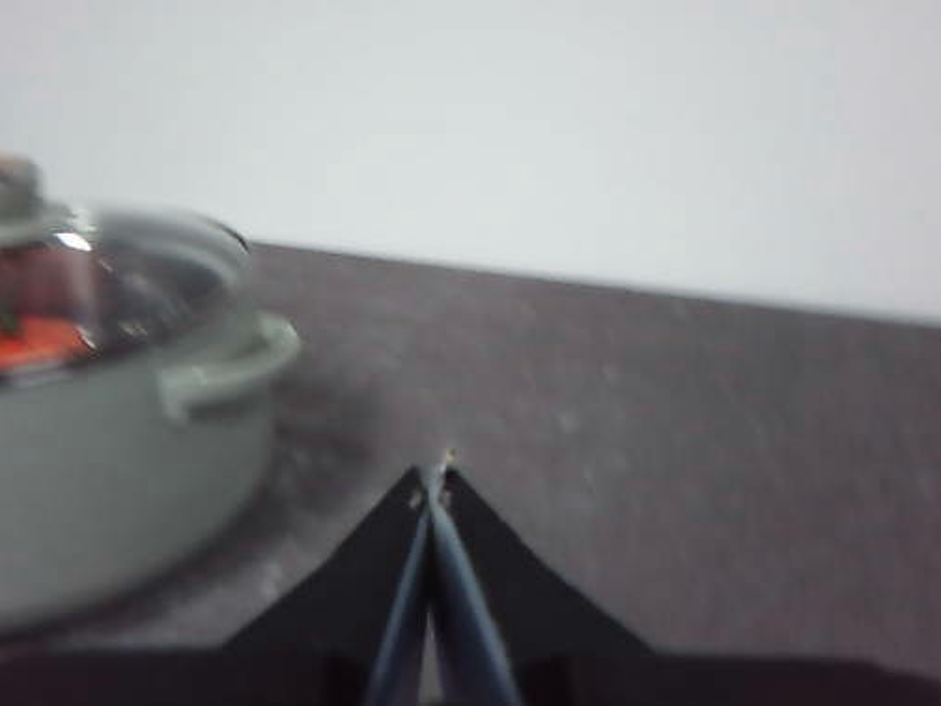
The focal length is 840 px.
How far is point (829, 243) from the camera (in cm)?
72.8
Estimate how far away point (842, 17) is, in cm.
65.8
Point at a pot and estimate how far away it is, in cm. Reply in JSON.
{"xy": [45, 374], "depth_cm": 32.3}
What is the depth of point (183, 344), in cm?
36.2
